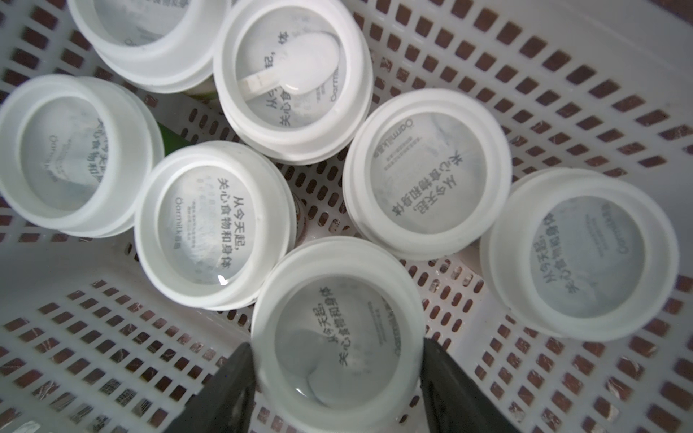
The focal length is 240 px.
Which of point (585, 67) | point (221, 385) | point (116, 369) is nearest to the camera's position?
point (221, 385)

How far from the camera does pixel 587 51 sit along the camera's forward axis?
0.088 m

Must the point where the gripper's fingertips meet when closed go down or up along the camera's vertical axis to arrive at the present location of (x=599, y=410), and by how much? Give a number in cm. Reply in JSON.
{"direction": "down", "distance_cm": 3.5}

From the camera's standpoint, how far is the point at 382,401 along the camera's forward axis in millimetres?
89

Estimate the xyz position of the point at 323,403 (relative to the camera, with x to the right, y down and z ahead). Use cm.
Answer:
(-0.6, 6.8, 9.4)

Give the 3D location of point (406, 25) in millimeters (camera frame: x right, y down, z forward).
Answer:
(31, -81, 113)

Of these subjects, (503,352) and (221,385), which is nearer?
(221,385)

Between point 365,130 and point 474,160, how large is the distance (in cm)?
4.8

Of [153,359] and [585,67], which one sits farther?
[153,359]

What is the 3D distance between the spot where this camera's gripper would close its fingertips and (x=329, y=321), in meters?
0.011

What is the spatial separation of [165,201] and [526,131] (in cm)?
18.0

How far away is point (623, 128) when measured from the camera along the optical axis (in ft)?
0.337

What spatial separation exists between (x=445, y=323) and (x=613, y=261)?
0.349 ft

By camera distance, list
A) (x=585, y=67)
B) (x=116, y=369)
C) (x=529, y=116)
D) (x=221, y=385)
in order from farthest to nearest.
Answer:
(x=116, y=369) > (x=529, y=116) > (x=585, y=67) > (x=221, y=385)

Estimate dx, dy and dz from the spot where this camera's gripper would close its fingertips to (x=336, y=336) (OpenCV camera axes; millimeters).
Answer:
(-2, -4, 3)

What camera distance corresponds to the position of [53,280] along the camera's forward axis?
16.0cm

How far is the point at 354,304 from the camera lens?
0.315 feet

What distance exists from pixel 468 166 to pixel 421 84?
0.057 metres

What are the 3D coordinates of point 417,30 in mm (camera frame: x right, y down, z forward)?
(36, -78, 112)

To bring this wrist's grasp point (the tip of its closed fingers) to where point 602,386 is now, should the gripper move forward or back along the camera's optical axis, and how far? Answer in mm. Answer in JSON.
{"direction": "forward", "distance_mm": 20}

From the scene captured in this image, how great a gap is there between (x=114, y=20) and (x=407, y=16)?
0.431 ft

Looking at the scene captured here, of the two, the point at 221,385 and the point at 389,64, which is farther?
the point at 389,64

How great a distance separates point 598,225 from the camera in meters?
0.101

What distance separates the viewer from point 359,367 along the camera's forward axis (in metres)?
0.097

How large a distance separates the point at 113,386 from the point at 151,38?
0.560ft

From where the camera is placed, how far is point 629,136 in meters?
0.104

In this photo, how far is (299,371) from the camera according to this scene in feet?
0.313
